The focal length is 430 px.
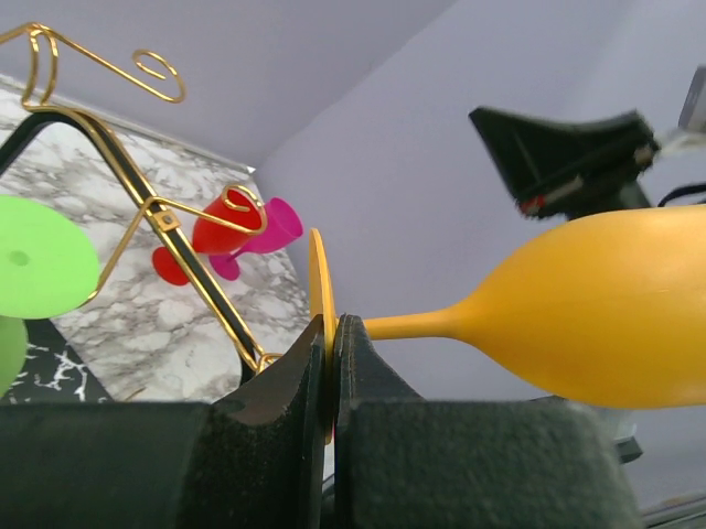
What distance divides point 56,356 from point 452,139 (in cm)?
78.1

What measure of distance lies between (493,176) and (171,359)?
671mm

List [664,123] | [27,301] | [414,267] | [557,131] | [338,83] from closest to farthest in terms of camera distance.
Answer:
[27,301], [557,131], [664,123], [414,267], [338,83]

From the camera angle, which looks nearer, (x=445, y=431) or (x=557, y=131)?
(x=445, y=431)

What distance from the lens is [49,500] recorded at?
0.030 meters

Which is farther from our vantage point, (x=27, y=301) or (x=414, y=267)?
(x=414, y=267)

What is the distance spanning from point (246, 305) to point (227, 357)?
13.3cm

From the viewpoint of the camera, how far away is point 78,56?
2.191 feet

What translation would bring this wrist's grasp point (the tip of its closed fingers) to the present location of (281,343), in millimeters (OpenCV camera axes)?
(-139, 123, 691)

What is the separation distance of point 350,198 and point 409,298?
27.4 cm

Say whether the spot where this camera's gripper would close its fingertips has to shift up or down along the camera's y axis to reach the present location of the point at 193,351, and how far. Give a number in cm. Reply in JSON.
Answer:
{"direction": "down", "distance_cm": 10.4}

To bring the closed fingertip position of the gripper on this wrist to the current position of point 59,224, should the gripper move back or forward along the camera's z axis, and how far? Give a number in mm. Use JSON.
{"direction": "forward", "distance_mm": 96}

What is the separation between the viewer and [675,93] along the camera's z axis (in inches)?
28.17

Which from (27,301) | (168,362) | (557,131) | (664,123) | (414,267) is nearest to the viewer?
(27,301)

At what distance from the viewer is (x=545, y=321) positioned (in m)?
0.144

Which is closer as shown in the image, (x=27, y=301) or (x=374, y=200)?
(x=27, y=301)

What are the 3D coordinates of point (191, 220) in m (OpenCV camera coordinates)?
(-0.309, -0.092, 0.805)

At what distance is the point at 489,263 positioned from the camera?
2.820ft

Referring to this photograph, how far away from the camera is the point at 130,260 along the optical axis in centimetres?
64.3

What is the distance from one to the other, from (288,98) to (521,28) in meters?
0.502

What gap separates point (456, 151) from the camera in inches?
35.53

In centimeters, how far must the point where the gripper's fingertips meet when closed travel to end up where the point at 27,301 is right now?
17.0

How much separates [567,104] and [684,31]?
0.641ft

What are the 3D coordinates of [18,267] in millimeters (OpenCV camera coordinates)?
(-173, -2, 218)

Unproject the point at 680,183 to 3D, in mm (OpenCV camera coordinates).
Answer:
(535, -144, 708)

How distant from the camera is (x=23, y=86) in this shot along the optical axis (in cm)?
64.0

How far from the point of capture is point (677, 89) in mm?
715
